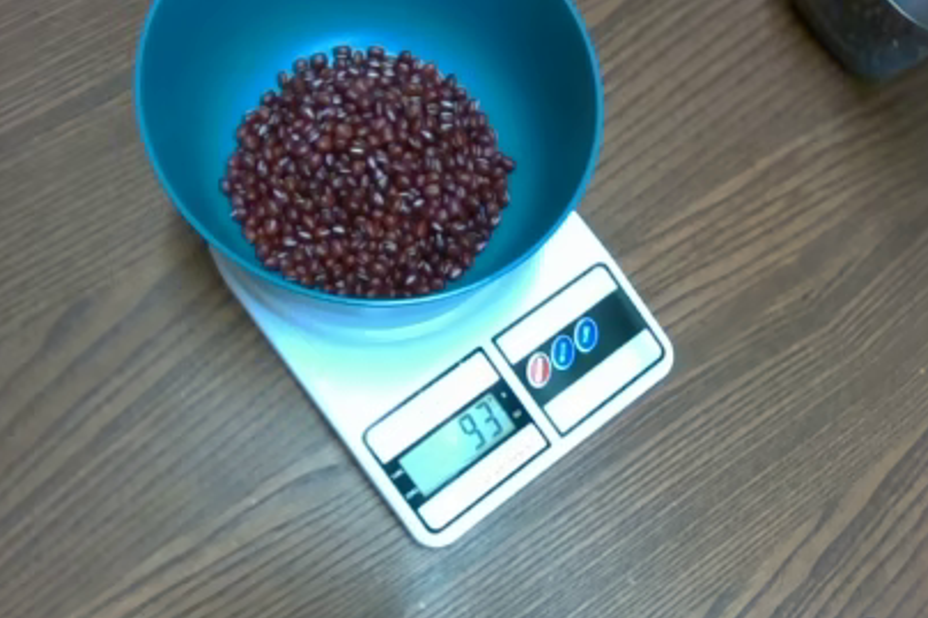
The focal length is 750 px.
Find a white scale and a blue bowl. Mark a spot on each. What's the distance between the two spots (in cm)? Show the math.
White scale: pixel (462, 389), depth ~ 33.1 cm
Blue bowl: pixel (223, 40), depth ~ 29.2 cm
Offset in the image plane ~ 16.5 cm
Depth offset = 33.1 - 29.2 = 3.9 cm
Total distance = sqrt(offset in the image plane**2 + depth offset**2) = sqrt(16.5**2 + 3.9**2) = 17.0 cm
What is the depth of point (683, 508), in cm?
35.6
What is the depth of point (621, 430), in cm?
35.9
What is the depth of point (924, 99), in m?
0.424
